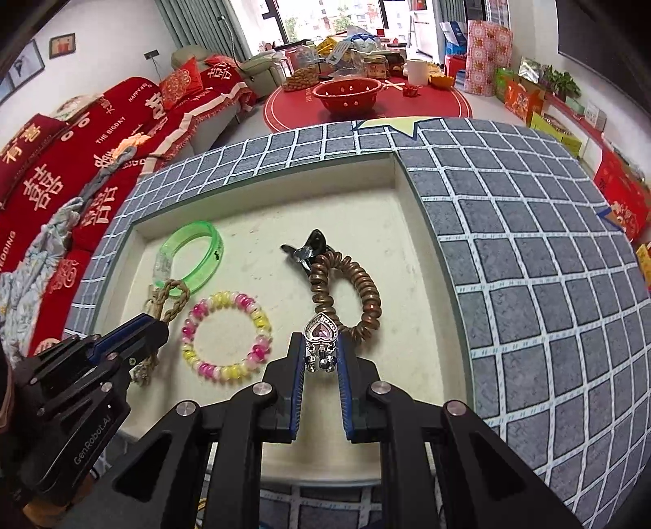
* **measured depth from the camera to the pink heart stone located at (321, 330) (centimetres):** 13.0
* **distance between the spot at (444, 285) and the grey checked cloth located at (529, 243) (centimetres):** 10.8
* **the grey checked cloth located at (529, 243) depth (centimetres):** 14.5
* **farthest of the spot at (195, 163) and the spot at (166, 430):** spot at (195, 163)
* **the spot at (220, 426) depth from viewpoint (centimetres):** 6.1
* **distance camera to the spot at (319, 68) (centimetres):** 75.5
